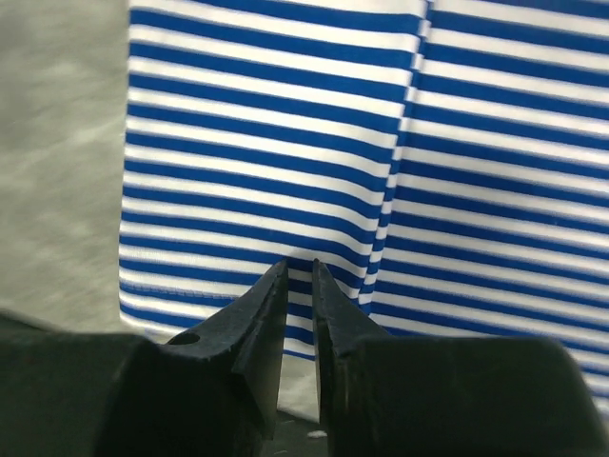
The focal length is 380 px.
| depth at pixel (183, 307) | 16.1 cm |
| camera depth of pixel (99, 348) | 3.4 cm |
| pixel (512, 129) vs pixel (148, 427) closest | pixel (148, 427) |
